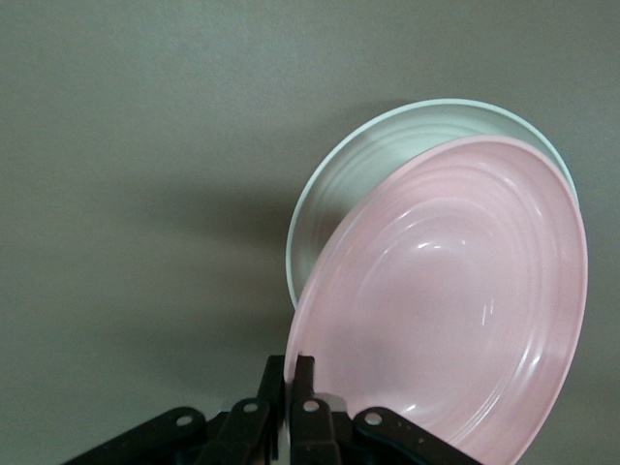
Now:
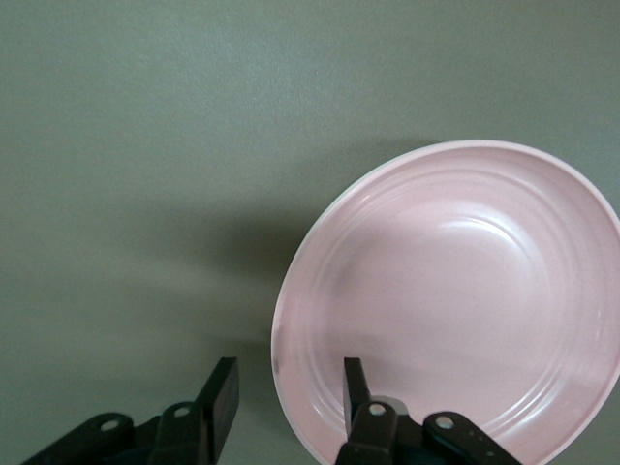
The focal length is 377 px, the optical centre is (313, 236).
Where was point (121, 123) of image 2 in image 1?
[156, 97]
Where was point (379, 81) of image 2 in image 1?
[371, 56]
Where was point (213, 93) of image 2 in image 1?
[233, 69]
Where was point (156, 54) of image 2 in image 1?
[184, 37]
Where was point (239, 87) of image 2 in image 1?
[254, 64]
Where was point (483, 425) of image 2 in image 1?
[462, 345]
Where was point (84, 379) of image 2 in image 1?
[133, 313]
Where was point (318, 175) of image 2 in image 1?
[321, 137]
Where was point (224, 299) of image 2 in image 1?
[246, 244]
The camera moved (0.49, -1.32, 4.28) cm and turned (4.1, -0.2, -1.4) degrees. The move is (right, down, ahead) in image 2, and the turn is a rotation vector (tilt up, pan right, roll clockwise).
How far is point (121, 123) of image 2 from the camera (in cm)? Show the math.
Same point in image 1: (156, 97)
Lens distortion: small
Without the rotation = (156, 97) rotated by (-4.1, 0.2, 1.4) degrees = (164, 123)
Parallax in x = 164 - 121 = 43 px
Pixels from centre = 164 - 313 = -149 px
Depth = (focal length * move right - pixels from centre * move ahead) / parallax = (377 * 0.49 - (-149) * 4.28) / 43 = (184.73 - (-637.72)) / 43 = 822.45 / 43 = 19.1 cm
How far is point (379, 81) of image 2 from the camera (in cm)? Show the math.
Same point in image 1: (371, 56)
Lens distortion: small
Without the rotation = (371, 56) rotated by (-4.1, 0.2, 1.4) degrees = (374, 89)
Parallax in y = 89 - 81 = 8 px, too small to triangulate
Depth by eye: about 19.3 cm
